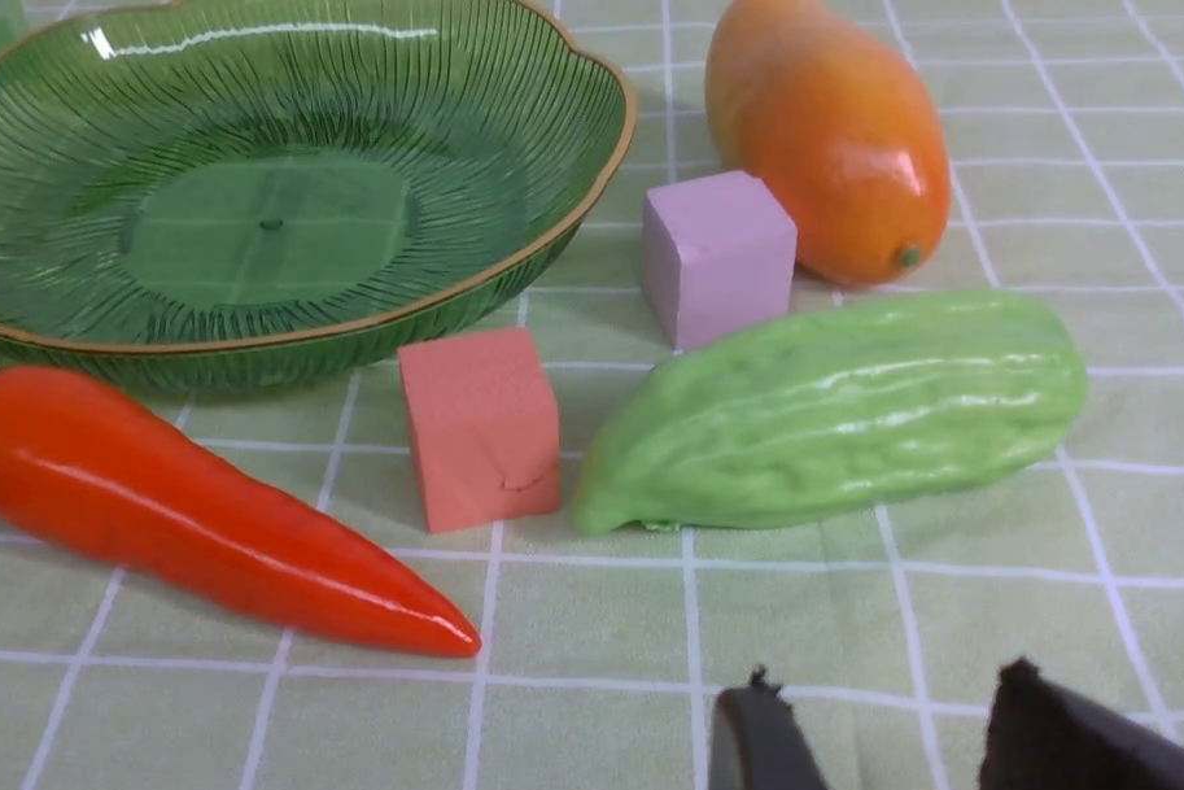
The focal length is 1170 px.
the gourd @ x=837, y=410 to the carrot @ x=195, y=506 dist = 15.1 cm
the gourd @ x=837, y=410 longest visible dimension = 12.1 cm
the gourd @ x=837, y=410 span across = 4.8 cm
